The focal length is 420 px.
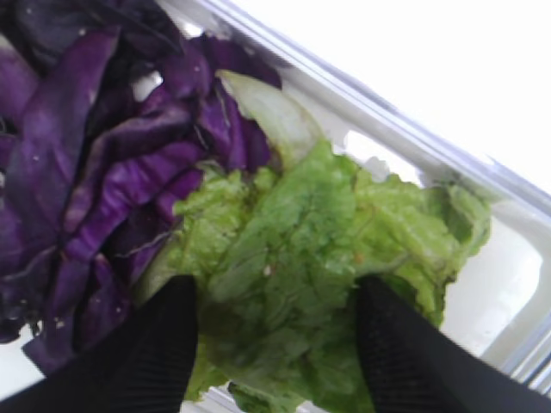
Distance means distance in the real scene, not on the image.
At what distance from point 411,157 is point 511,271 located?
54mm

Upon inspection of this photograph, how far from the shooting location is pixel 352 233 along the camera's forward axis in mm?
112

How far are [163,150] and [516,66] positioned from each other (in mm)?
109

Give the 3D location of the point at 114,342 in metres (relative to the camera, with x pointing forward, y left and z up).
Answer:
(0.083, 0.032, -0.029)

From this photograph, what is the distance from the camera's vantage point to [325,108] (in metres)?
0.132

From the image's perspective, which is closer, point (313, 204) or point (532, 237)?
point (313, 204)

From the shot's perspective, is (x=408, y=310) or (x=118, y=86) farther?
(x=118, y=86)

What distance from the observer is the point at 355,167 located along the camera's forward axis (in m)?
0.114

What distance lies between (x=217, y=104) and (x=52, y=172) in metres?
0.050

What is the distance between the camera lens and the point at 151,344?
83mm

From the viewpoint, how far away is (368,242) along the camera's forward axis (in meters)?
0.113

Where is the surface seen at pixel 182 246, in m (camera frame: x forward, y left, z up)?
(0.123, 0.028, -0.016)

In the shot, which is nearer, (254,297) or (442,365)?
(442,365)

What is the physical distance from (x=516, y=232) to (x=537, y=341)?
0.132ft

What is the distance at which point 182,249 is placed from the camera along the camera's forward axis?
0.404ft

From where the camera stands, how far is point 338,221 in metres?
0.110

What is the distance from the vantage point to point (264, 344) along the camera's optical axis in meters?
0.121

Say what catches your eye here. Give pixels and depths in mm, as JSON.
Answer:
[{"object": "purple cabbage", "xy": [95, 172], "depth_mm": 124}]
